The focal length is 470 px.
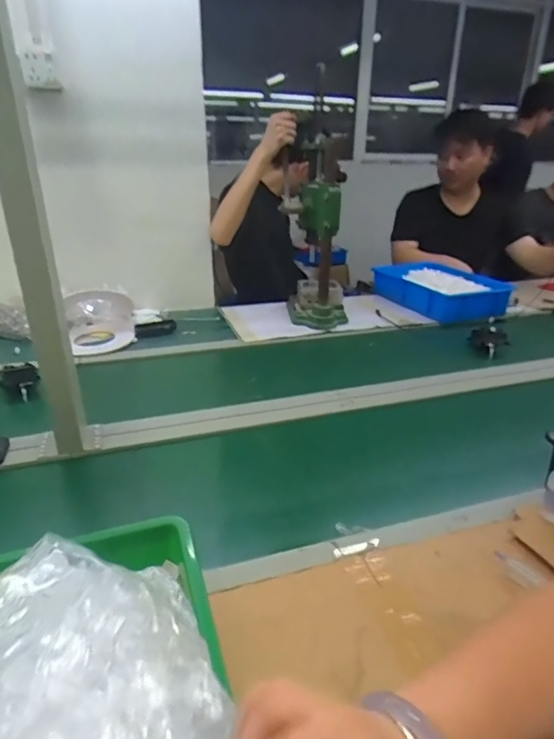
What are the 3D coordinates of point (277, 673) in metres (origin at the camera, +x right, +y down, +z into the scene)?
(0.000, 0.290, 0.454)

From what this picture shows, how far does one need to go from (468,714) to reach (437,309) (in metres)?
1.18

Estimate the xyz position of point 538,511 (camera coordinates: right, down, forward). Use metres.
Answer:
(0.347, 0.189, 0.631)

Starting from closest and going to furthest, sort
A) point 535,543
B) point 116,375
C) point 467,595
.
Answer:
point 467,595 < point 535,543 < point 116,375

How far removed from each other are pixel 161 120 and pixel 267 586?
1.21m

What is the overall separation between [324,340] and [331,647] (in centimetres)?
80.4

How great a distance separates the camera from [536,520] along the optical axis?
2.040 ft

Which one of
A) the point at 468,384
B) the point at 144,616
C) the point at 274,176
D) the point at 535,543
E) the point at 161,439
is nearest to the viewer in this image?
the point at 144,616

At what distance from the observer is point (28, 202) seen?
0.60 m

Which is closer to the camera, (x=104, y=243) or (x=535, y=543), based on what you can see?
(x=535, y=543)

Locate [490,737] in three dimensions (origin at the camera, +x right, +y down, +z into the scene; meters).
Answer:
(0.131, 0.226, 0.294)

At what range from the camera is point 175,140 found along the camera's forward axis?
128.3 centimetres

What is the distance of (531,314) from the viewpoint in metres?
1.42

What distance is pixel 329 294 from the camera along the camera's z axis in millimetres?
1294

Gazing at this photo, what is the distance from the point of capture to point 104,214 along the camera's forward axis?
1397mm

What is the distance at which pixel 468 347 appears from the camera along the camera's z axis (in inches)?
45.76

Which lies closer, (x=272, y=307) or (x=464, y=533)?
(x=464, y=533)

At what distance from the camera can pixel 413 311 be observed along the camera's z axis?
1401 millimetres

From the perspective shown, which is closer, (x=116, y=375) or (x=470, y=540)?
(x=470, y=540)

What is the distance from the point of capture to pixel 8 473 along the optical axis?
0.73m

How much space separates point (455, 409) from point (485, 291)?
1.892ft

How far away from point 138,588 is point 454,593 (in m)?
0.37

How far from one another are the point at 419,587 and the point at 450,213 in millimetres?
1497
